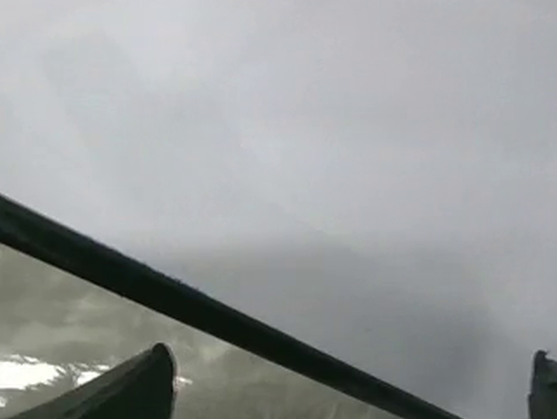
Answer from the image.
I need to know if the spot at column 251, row 397 is closer than 40 centimeters to the camera.

yes

What's the length of the vector from the spot at column 116, row 386 to the spot at column 44, row 279? Use a full sentence.

A string stretched from the spot at column 116, row 386 to the spot at column 44, row 279 would measure 13.5 centimeters.

depth of the spot at column 106, row 347 relative to the spot at column 135, row 381, how much more
Use a full sentence.

The distance from the camera to the spot at column 106, row 347 minus the distance to the spot at column 135, row 381 comes out to 11.5 centimeters.

